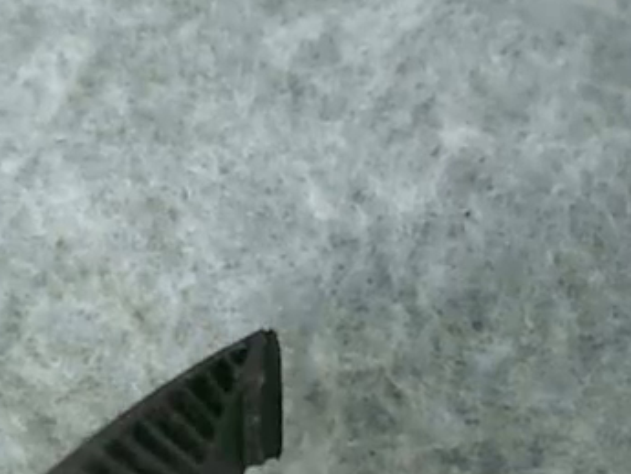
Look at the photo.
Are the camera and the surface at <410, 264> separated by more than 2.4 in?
yes
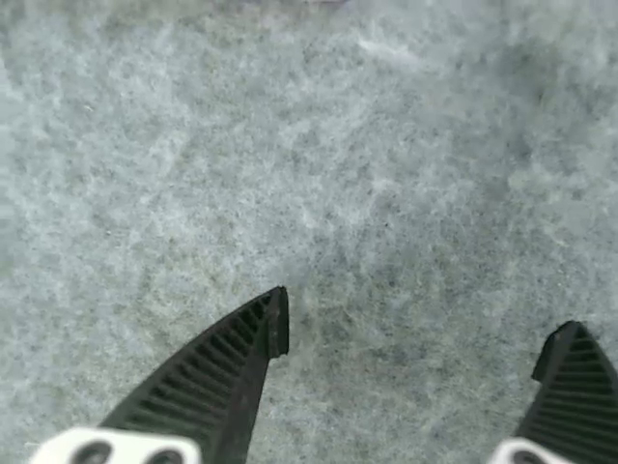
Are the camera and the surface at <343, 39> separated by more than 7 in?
no
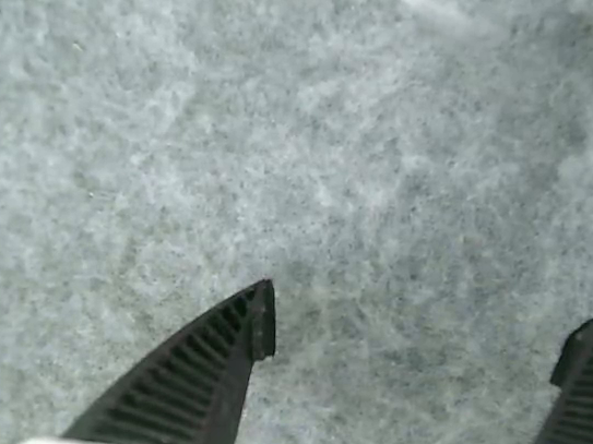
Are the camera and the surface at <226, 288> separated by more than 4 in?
yes
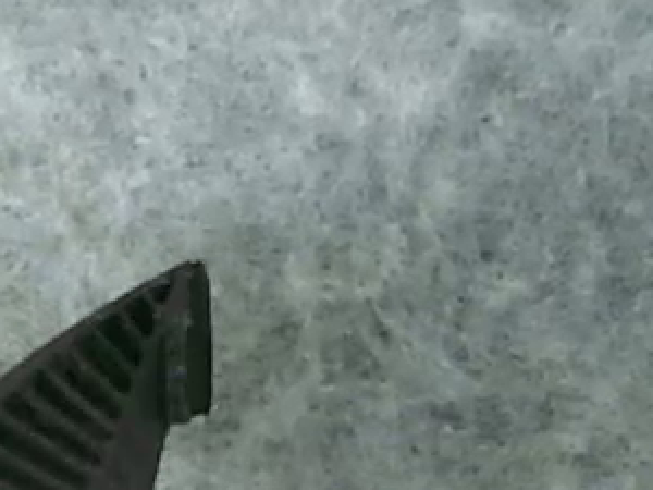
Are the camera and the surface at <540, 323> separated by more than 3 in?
yes
